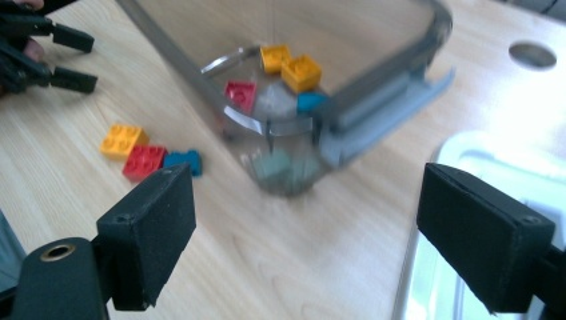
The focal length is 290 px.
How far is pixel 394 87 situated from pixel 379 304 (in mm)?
154

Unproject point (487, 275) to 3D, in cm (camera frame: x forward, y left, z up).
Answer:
(7.0, -5.1, -2.8)

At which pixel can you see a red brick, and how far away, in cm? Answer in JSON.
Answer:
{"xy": [144, 162], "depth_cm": 25.7}

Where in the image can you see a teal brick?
(182,160)

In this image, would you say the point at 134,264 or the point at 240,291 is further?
the point at 240,291

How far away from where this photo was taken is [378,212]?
0.247m

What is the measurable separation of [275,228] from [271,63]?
0.185m

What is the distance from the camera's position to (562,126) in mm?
288

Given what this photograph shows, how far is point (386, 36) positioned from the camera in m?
0.231

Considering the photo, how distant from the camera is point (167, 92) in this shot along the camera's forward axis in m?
0.331

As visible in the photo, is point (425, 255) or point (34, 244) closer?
point (425, 255)

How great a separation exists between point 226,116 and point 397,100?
3.94 inches

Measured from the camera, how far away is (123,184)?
0.271 metres

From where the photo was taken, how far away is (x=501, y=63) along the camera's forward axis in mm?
337

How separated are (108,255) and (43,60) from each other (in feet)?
1.414

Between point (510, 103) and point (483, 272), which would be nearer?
point (483, 272)

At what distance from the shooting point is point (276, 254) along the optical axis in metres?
0.233

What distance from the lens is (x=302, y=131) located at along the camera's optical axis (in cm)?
13.7

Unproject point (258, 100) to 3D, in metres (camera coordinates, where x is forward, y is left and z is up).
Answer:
(0.317, 0.025, 0.066)

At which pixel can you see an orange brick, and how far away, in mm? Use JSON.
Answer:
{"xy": [123, 140], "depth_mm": 269}
